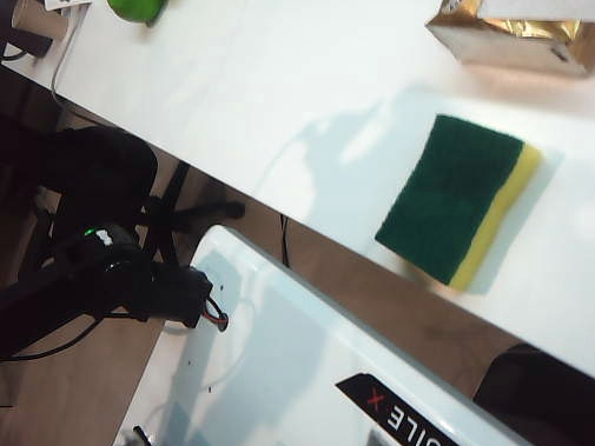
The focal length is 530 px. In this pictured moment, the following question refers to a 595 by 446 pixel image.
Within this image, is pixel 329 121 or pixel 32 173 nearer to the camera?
pixel 329 121

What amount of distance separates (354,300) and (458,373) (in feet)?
1.247

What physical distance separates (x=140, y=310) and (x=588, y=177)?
1.342ft

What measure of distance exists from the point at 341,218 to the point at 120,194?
1.488 metres

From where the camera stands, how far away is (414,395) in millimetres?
376

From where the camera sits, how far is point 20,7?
1242 mm

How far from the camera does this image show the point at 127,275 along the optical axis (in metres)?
0.509

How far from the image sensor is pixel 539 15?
303mm

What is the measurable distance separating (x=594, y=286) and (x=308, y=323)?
0.777ft

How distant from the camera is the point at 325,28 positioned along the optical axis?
53.8 cm

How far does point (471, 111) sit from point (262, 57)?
301mm

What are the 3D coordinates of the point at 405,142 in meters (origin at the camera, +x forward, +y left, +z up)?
(0.428, -0.087, 0.064)

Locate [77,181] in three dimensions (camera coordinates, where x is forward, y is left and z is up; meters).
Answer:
(1.763, 0.714, 0.133)

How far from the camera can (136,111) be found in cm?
85.8

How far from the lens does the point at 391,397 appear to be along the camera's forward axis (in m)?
0.387

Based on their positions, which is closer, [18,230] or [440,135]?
[440,135]

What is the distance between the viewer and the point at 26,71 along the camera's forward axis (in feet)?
4.905

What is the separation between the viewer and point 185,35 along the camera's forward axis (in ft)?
2.554

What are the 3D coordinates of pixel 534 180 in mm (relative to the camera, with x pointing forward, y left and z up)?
(341, -151, 27)

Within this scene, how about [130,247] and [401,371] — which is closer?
[401,371]

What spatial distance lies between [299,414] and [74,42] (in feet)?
3.460

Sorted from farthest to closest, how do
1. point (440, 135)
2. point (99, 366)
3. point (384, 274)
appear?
point (99, 366) → point (384, 274) → point (440, 135)

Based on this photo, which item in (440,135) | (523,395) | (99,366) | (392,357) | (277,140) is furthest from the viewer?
(99,366)
